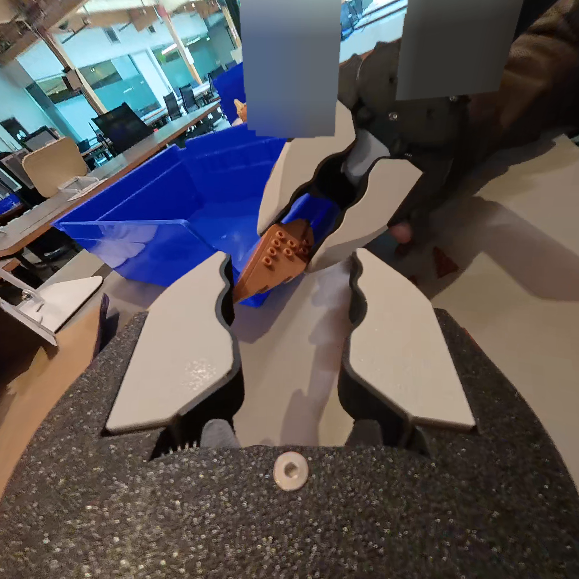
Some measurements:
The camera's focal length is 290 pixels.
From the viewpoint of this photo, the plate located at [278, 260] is 6.0 inches away.
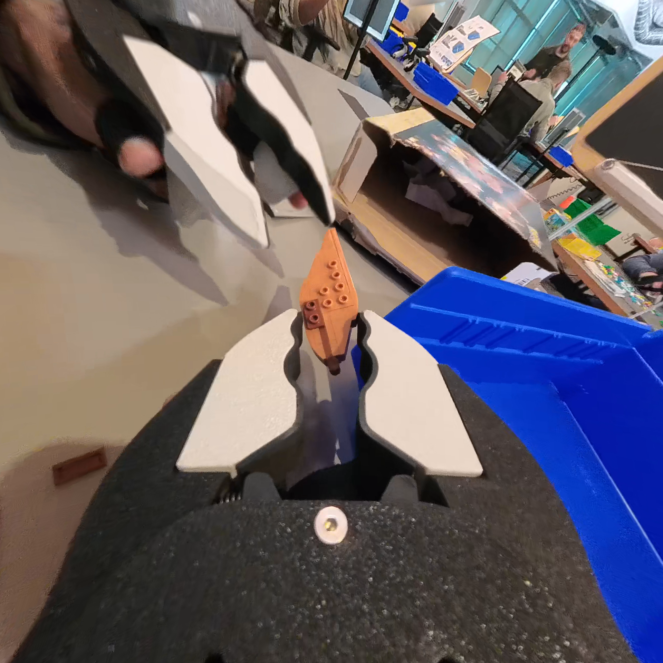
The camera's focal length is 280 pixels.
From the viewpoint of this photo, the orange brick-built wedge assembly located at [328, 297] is 5.5 inches away.
